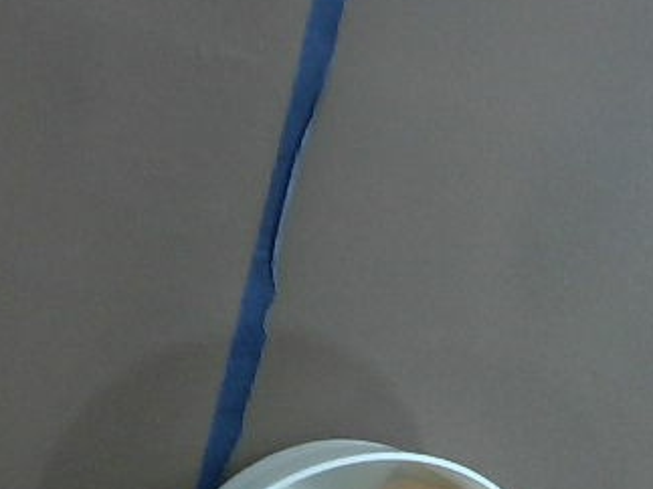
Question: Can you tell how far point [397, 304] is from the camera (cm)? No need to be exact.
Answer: Close to 29 cm.

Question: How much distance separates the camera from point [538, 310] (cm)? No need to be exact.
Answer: I'd say 31 cm.

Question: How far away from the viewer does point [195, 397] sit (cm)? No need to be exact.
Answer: Roughly 28 cm from the viewpoint.

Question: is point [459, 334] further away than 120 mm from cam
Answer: yes

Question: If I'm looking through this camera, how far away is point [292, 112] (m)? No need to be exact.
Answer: It's roughly 0.28 m from the lens.

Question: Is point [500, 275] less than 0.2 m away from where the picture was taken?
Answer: no

